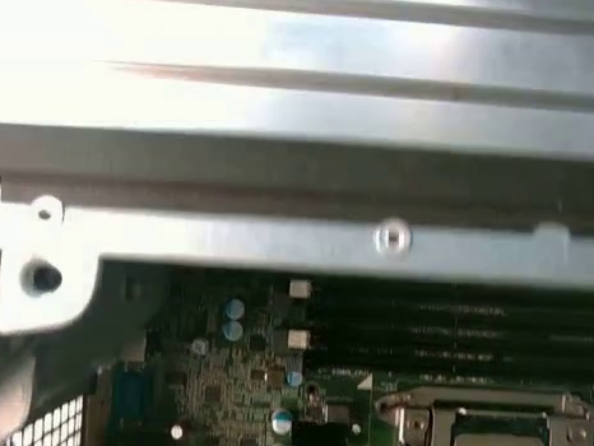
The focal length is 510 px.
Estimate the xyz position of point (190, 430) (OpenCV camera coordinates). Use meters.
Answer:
(-0.046, 0.089, 0.211)

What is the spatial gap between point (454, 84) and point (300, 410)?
0.17 metres

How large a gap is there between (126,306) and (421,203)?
0.09 m

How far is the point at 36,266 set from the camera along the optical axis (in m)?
0.07

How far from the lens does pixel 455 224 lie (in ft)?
0.24

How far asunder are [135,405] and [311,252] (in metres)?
0.17

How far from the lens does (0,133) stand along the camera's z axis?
7.2 centimetres

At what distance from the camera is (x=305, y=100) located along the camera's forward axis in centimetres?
25.3

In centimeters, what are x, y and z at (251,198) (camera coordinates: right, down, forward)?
(-0.7, -0.4, 7.3)

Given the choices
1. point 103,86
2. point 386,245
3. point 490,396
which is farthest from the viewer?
point 103,86

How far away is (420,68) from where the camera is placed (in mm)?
258

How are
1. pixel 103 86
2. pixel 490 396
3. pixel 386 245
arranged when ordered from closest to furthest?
pixel 386 245, pixel 490 396, pixel 103 86

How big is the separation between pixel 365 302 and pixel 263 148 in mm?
157

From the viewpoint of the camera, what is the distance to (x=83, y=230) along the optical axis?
0.236ft

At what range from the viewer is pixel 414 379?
0.711ft

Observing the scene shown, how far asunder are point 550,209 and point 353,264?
29mm

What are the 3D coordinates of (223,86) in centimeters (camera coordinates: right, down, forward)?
(-3.6, -6.7, 25.1)

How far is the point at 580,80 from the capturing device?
0.853ft

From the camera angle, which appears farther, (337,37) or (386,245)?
(337,37)

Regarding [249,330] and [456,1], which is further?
[456,1]

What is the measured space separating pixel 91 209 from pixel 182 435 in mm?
157

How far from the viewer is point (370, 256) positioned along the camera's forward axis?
7.3 centimetres
